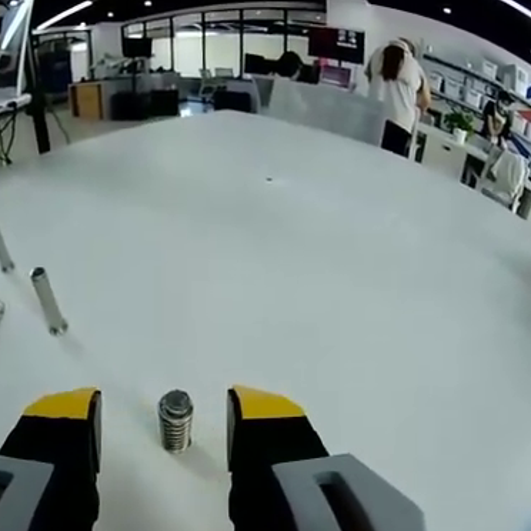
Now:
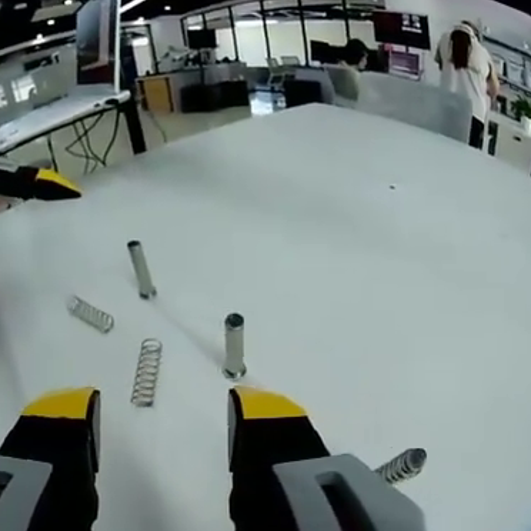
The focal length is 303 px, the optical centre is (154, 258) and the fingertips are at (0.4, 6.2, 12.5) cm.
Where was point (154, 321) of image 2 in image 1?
[12, 295]
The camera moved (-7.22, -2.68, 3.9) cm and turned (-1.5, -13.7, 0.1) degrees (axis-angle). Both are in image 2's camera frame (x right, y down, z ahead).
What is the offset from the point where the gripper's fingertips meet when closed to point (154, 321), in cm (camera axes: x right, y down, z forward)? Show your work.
Match in image 1: (12, 295)
Lens distortion: too large to triangulate
Depth by eye ≈ 25.5 cm
Right of the camera = (x − centre x) × depth / focal length = (154 − 154) × 25.5 / 303 = 0.0 cm
Down from the camera = (y − centre y) × depth / focal length = (321 − 258) × 25.5 / 303 = 5.3 cm
Offset = (right, down, depth) − fingertips = (0.0, 5.3, 25.5) − (0.4, 6.2, 12.5) = (-0.4, -0.9, 13.0) cm
Between the fingers? no
